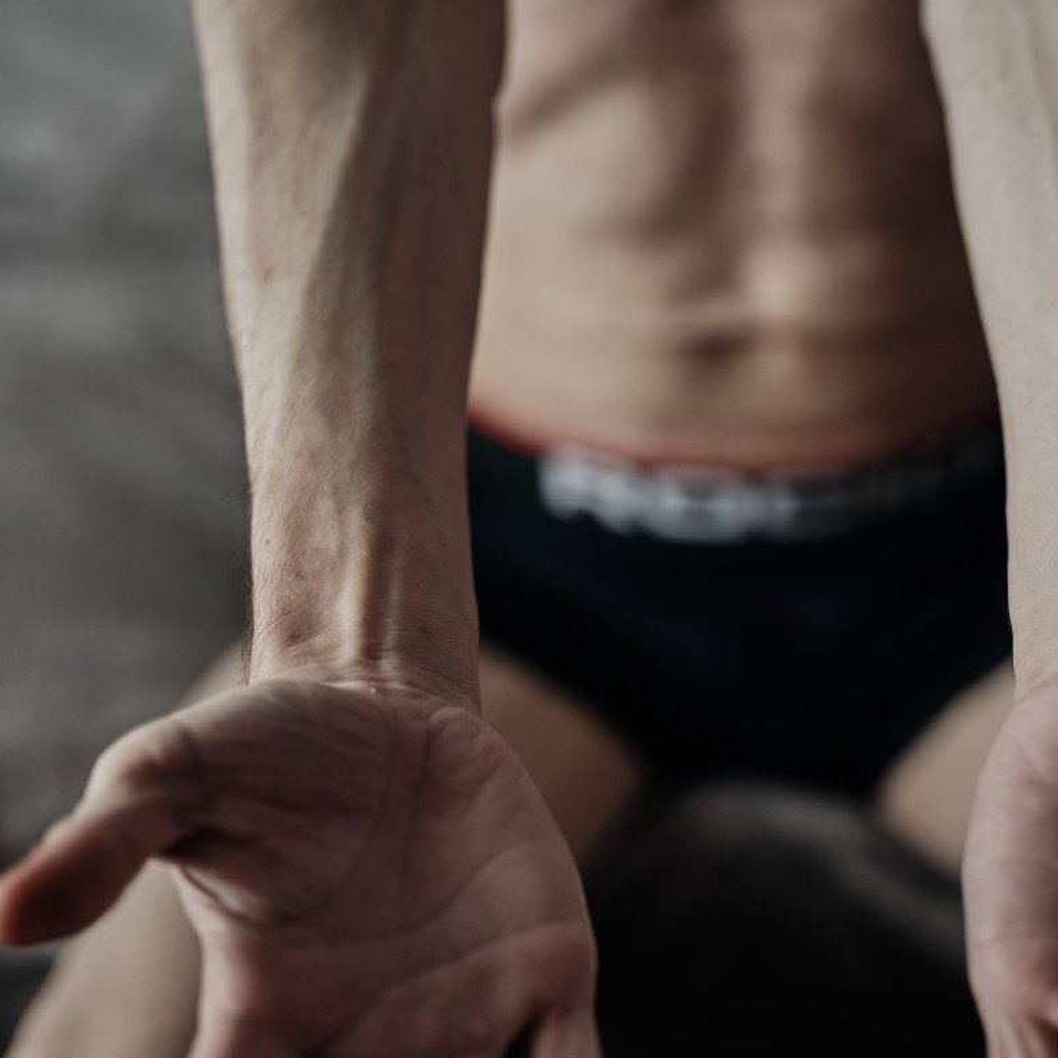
Prompt: Tell me how far into the scene the black underwear sits, measured from the camera. Use cm.
Response: 103.6cm.

